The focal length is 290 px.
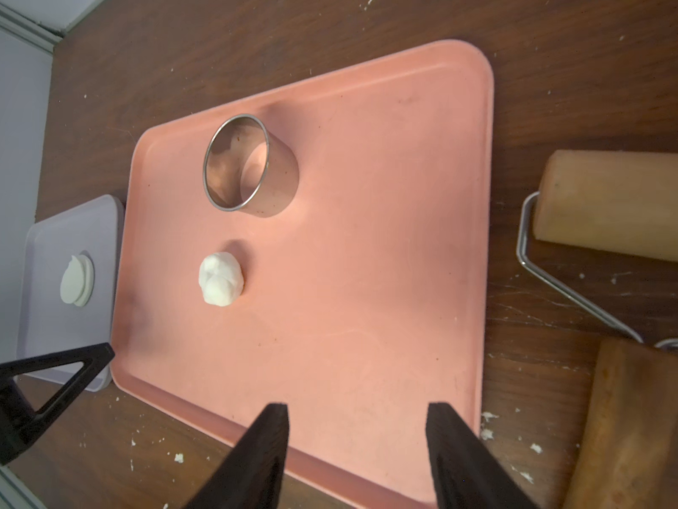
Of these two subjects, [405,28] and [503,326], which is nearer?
[503,326]

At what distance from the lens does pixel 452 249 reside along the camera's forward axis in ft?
0.581

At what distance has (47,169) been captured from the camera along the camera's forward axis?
0.516m

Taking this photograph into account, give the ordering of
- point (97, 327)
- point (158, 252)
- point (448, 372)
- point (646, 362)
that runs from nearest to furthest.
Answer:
point (646, 362) → point (448, 372) → point (158, 252) → point (97, 327)

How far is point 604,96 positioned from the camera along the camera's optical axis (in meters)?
0.150

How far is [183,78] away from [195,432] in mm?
361

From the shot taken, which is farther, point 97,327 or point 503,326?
point 97,327

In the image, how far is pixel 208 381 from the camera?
0.869 feet

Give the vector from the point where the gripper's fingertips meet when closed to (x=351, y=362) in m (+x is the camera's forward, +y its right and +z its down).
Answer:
(0.106, 0.007, 0.019)

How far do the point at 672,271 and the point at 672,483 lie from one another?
3.51 inches

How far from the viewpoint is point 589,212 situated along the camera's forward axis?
0.128m

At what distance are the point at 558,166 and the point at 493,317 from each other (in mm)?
80

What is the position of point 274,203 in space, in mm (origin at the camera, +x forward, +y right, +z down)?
(235, -52, -39)

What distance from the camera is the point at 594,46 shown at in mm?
155

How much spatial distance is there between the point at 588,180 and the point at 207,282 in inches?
10.19

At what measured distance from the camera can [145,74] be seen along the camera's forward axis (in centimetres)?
38.5

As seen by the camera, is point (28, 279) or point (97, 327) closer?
point (97, 327)

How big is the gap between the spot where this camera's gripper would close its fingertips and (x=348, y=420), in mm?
116

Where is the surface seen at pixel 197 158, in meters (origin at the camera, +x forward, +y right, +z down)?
(0.312, -0.152, -0.097)

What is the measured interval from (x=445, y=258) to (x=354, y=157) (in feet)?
0.326

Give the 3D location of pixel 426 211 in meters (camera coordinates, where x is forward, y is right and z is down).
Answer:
(0.188, 0.059, -0.027)

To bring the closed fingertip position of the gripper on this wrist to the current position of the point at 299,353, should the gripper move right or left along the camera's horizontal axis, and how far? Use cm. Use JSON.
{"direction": "left", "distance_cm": 3.2}

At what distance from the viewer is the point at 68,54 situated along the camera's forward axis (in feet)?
1.734

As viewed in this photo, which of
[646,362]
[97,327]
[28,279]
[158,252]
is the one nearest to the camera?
[646,362]

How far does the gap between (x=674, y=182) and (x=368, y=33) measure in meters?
0.209

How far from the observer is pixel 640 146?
5.54 inches

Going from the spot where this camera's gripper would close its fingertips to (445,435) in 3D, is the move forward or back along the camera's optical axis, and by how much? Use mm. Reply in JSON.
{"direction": "back", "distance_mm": 23}
